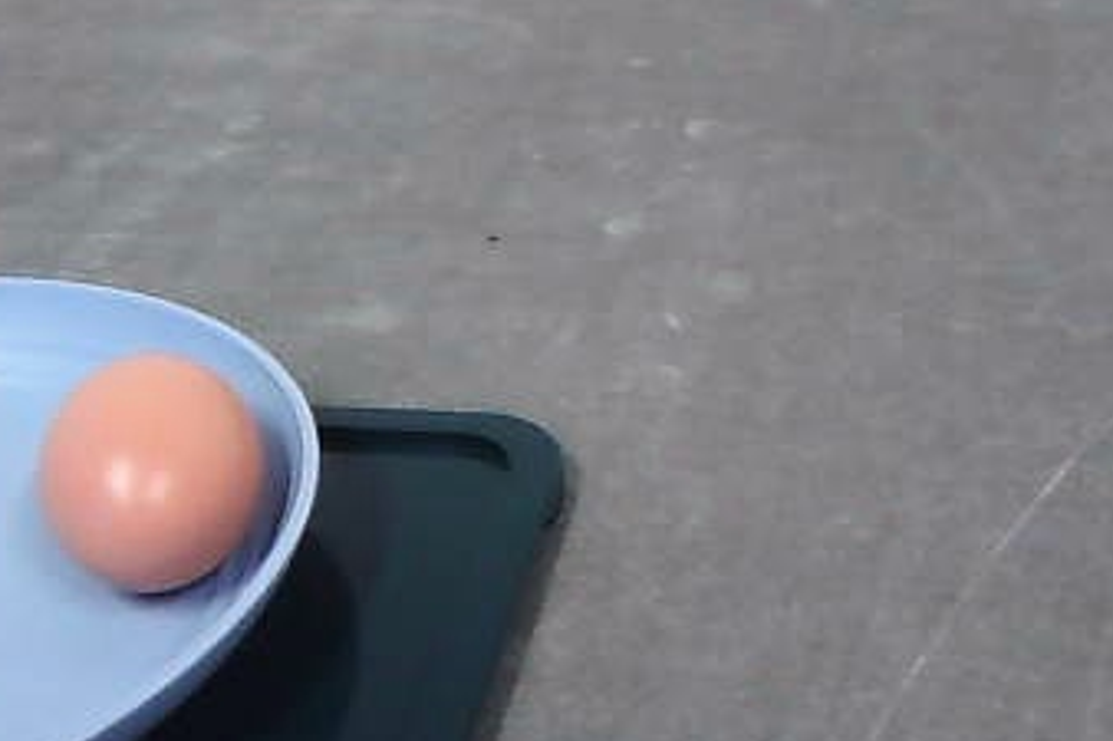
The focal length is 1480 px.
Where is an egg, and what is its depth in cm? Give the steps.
Pixel: (153, 459)
Endpoints: (71, 552), (232, 391)
Apparent span = √((232 − 71)² + (552 − 391)²) = 228 px
Physical span ≈ 4.4 cm
Distance = focal length × physical span ÷ apparent span = 1480 × 4.4 ÷ 228 = 28.6 cm
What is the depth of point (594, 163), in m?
0.515
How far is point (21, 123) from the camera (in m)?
0.548
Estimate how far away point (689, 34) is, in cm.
62.3
